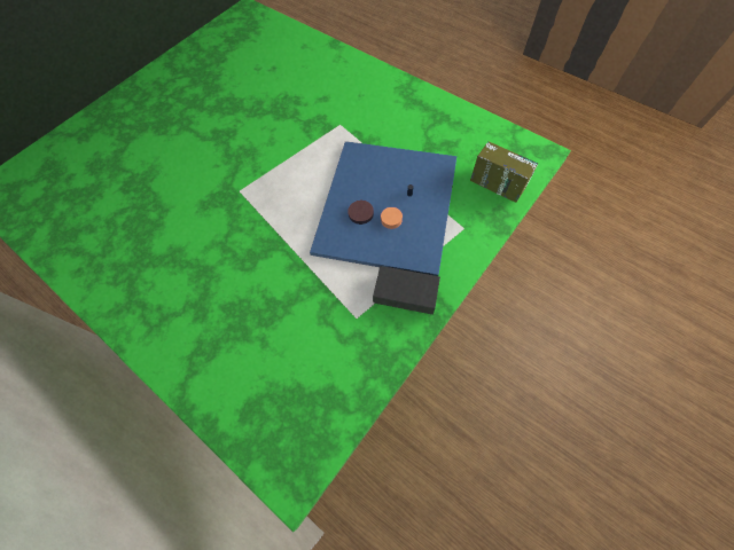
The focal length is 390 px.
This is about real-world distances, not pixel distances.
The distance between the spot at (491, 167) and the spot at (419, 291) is 21 cm.
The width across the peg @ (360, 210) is 4 cm.
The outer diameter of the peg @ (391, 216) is 3 cm.
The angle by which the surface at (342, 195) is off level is 0 deg.
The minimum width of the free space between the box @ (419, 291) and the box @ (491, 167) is 18 cm.
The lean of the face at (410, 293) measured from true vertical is 90 deg.
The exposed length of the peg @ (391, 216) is 1 cm.
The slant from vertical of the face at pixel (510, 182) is 0 deg.
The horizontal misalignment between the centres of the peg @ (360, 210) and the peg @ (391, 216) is 5 cm.
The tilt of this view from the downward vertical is 26 deg.
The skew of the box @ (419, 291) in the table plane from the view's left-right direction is 13 deg.
